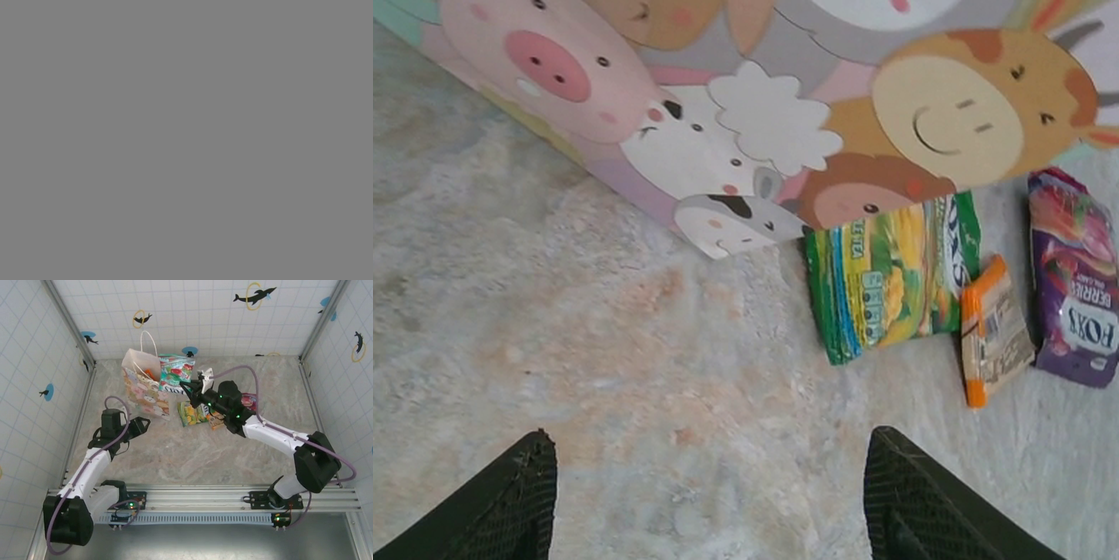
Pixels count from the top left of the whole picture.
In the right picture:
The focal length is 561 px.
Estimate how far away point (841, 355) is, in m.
0.273
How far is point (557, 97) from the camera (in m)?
0.183
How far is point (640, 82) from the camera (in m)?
0.164
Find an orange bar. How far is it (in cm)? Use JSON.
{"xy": [994, 332], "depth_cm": 34.8}
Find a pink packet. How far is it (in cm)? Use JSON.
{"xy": [1076, 278], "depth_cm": 43.6}
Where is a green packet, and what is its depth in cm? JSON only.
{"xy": [884, 278], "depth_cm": 27.7}
